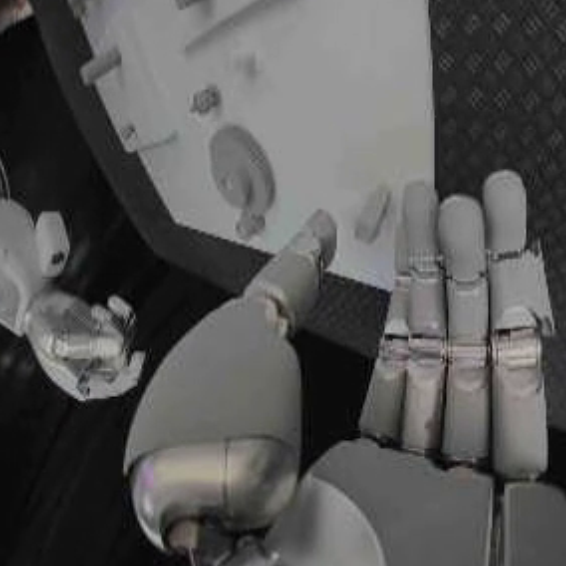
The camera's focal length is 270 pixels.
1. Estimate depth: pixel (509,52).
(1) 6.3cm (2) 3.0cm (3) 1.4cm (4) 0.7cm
(1) 6.3cm
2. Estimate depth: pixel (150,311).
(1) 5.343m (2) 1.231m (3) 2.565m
(2) 1.231m
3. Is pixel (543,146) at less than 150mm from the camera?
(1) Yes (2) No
(1) Yes
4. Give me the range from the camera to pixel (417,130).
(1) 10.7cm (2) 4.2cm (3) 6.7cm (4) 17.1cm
(1) 10.7cm
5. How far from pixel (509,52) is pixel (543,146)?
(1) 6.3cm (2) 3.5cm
(2) 3.5cm
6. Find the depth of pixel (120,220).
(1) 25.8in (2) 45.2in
(2) 45.2in
